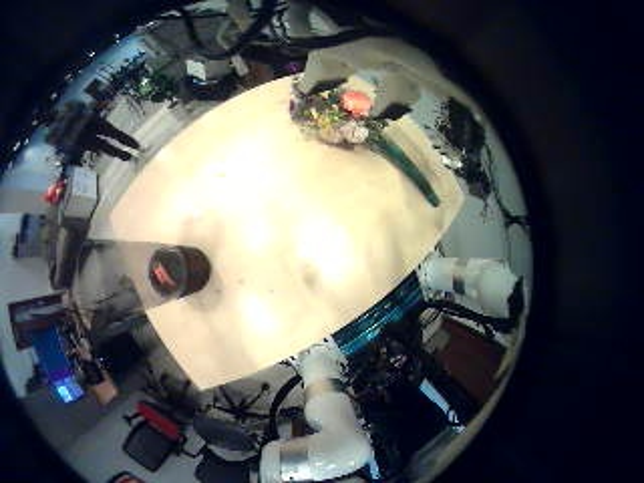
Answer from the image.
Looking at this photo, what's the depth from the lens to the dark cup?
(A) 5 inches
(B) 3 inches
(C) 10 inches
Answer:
(C)
